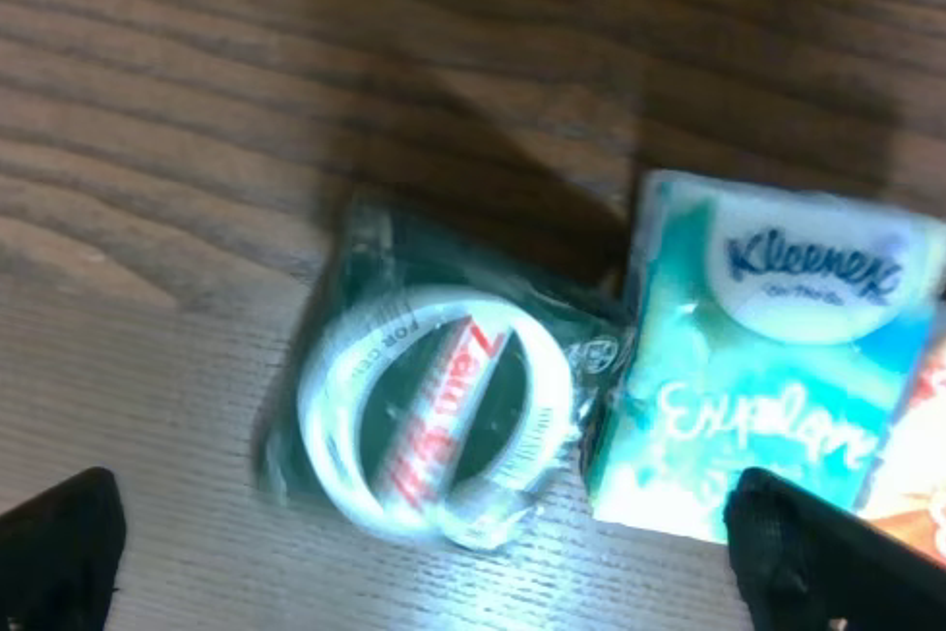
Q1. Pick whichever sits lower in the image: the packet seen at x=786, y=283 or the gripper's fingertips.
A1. the gripper's fingertips

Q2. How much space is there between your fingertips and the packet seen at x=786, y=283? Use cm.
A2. 7.9 centimetres

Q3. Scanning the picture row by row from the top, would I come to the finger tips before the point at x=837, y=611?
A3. yes

